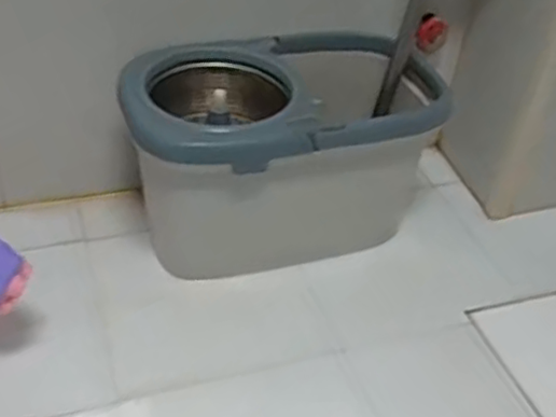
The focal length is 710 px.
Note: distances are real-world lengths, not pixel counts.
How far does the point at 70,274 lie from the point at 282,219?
0.31 m

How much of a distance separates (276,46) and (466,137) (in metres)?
0.63

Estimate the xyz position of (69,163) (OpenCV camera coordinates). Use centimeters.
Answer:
(-36.5, -7.9, 124.8)

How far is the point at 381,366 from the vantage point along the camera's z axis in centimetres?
91.7

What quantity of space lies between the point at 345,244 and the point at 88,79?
517mm

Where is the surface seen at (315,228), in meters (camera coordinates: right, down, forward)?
(0.054, 0.030, 1.038)

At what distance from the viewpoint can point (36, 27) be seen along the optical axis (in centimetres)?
115.6

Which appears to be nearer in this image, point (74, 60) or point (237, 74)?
point (237, 74)

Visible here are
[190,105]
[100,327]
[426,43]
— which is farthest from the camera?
[426,43]

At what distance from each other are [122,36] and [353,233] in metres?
0.50

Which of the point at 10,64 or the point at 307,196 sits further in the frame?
the point at 10,64

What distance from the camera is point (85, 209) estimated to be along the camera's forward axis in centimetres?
110.8

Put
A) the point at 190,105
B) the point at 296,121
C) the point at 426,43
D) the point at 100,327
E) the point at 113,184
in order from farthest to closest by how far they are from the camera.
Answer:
the point at 113,184
the point at 426,43
the point at 190,105
the point at 100,327
the point at 296,121

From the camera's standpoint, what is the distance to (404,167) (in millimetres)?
1053

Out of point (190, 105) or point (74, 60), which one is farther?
point (74, 60)

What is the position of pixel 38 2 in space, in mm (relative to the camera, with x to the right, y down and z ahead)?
(-382, -327, 1138)

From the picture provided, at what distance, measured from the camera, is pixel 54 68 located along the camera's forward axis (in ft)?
3.90

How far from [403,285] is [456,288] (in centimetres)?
7.6

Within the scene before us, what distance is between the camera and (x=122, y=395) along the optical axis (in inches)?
35.13

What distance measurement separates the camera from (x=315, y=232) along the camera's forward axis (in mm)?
1040

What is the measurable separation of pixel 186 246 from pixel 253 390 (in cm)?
23.2

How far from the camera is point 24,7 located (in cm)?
113.6

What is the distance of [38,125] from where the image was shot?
1227 mm
